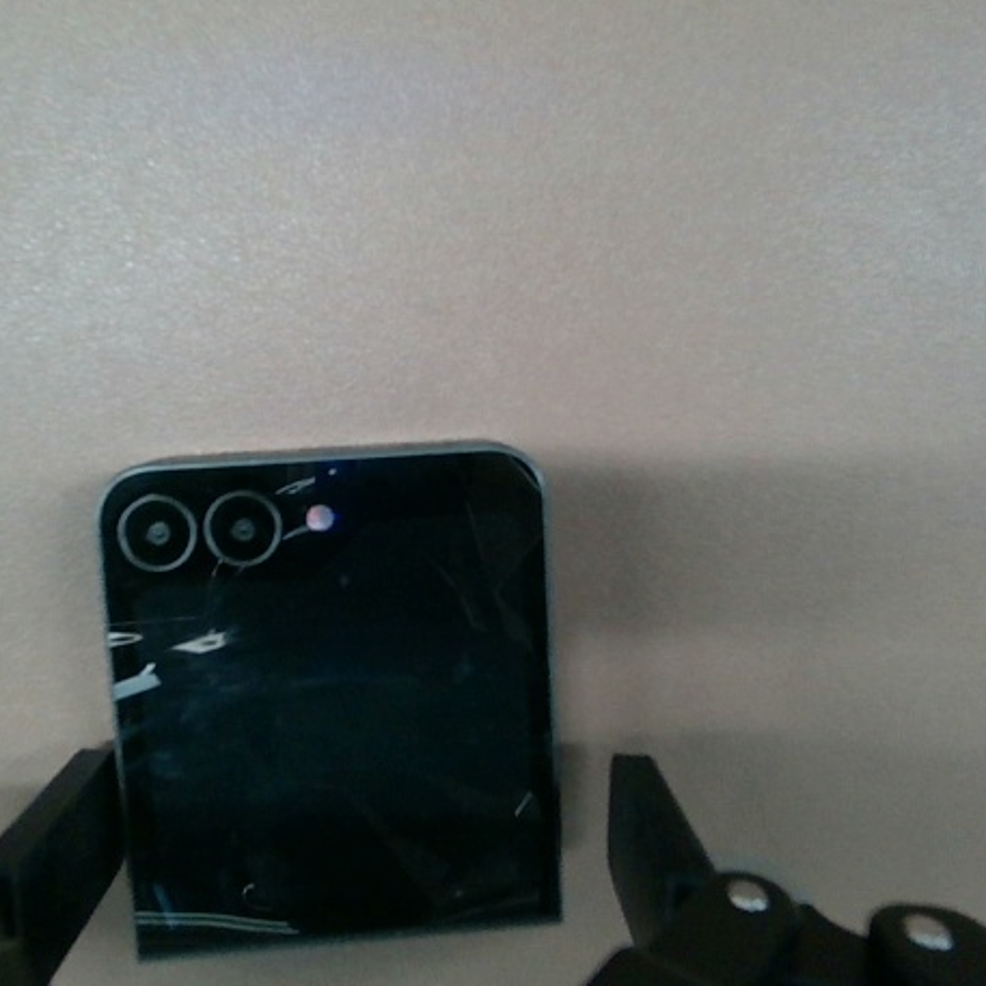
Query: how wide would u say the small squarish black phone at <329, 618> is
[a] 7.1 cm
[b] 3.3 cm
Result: [a] 7.1 cm
